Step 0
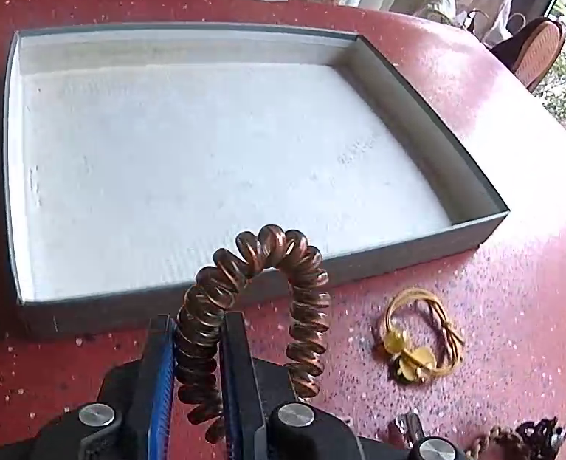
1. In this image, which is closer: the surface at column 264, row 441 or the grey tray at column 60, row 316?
The surface at column 264, row 441.
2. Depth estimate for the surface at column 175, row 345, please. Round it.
11 centimetres.
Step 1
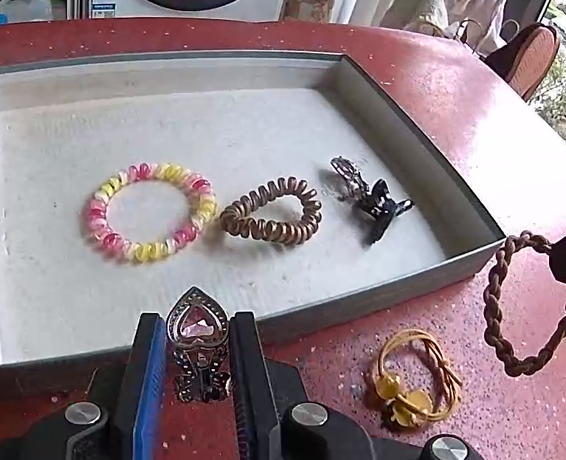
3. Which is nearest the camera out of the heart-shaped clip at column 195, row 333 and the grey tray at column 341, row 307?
The heart-shaped clip.
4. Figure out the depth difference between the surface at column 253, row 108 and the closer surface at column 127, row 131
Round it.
5 centimetres.
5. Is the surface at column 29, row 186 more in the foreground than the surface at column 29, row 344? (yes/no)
No.
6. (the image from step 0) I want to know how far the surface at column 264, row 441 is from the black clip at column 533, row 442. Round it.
22 centimetres.
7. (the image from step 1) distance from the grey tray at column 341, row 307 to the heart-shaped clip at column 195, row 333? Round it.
10 centimetres.
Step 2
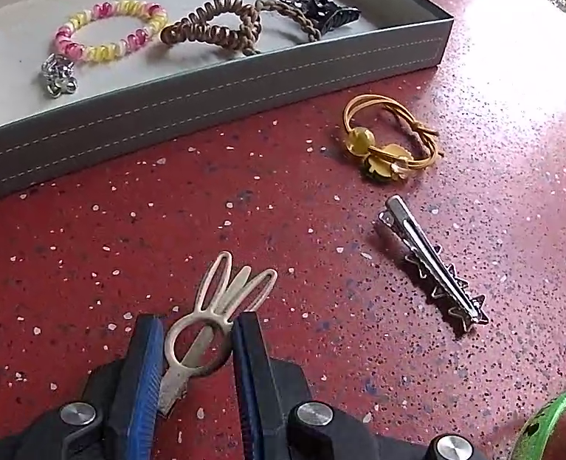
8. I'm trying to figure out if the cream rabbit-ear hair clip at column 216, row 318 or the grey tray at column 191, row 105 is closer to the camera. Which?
The cream rabbit-ear hair clip.
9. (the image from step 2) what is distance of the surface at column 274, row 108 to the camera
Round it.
23 centimetres.
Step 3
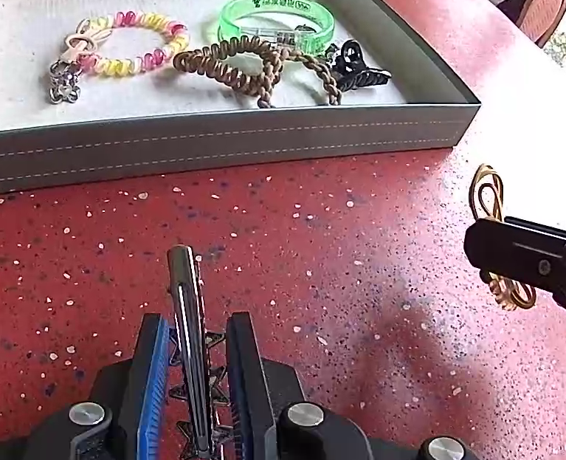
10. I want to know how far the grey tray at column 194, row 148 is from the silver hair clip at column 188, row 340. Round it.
10 centimetres.
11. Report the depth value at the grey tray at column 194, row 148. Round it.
19 centimetres.
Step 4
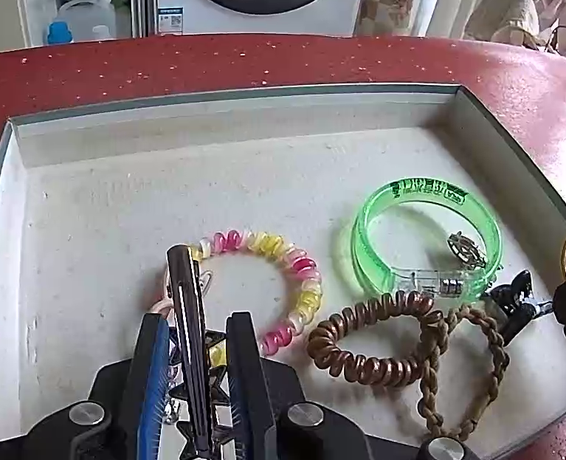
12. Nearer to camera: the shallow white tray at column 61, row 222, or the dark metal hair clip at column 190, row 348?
The dark metal hair clip.
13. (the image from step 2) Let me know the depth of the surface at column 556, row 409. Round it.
12 centimetres.
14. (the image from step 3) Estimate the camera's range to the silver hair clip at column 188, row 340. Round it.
11 centimetres.
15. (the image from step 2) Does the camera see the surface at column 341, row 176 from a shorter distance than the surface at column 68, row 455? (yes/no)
No.
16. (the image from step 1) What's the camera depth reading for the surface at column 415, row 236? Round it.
29 centimetres.
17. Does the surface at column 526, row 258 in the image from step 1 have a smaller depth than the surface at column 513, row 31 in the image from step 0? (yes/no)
Yes.
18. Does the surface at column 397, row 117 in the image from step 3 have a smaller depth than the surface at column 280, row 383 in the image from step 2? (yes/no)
No.
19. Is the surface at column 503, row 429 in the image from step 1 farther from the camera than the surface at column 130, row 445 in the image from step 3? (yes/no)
Yes.
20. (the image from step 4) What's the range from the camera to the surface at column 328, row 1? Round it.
115 centimetres.
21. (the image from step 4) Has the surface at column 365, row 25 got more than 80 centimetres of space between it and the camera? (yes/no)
Yes.
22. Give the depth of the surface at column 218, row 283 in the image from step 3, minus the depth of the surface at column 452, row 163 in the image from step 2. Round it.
-5 centimetres.
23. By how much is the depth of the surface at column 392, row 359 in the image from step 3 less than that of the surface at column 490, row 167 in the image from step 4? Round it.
10 centimetres.
